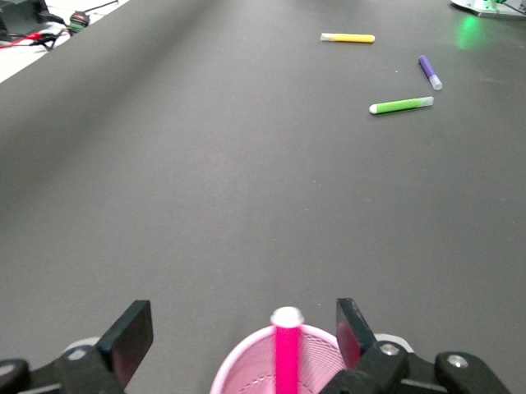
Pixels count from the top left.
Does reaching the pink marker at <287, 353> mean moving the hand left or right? The answer is right.
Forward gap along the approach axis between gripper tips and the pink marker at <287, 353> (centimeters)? Approx. 1.9 cm.
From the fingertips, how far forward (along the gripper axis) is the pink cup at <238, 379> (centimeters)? 5.8 cm forward.
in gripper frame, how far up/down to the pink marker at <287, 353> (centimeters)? Shift 2.9 cm down.
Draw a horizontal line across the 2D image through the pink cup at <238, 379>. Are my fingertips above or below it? The fingertips appear above the pink cup at <238, 379> in the 2D image.
